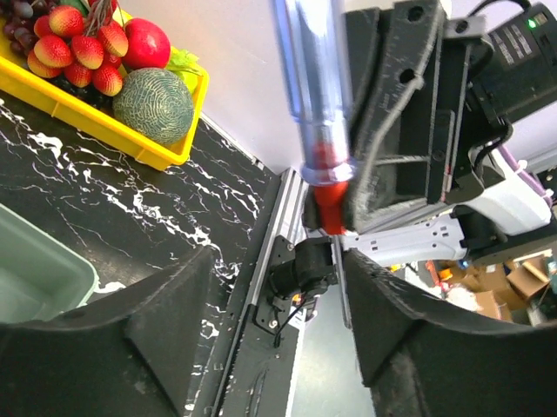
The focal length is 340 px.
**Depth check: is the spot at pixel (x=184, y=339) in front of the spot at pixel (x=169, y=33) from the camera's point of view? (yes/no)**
Yes.

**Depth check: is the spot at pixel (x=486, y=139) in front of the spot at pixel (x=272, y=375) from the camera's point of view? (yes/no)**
Yes.

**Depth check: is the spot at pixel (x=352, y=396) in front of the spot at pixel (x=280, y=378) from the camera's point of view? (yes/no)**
No.

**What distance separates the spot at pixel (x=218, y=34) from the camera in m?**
0.640 metres.

